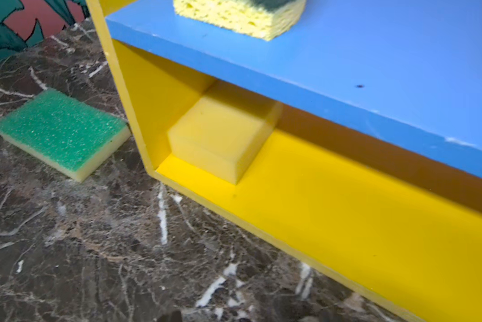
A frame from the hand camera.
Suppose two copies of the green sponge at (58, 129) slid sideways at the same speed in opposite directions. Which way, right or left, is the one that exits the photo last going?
Right.
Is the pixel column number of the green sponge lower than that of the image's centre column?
Yes.
